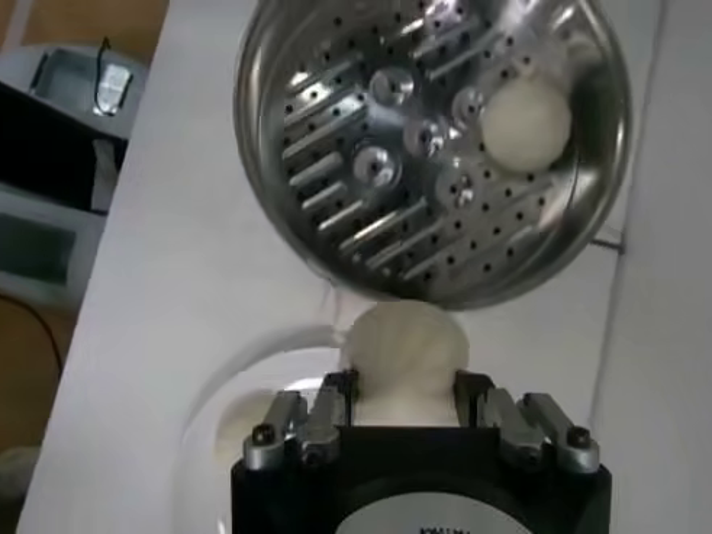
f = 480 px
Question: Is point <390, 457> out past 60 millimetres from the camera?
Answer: Yes.

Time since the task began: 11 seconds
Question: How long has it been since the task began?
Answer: 11 seconds

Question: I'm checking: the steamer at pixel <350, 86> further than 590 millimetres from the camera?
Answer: No.

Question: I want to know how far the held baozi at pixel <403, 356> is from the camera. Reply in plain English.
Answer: That's 230 millimetres.

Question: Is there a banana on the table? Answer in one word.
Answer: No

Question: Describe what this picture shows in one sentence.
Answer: A robot gripper holds a pale bun-like object over a white table, beside a white plate and a perforated metal steamer with another bun in it.

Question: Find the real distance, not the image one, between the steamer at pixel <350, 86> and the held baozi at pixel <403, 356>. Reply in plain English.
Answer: About 271 millimetres, straight-line.

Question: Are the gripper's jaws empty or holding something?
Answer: The gripper's jaws are holding a pale, rounded object.

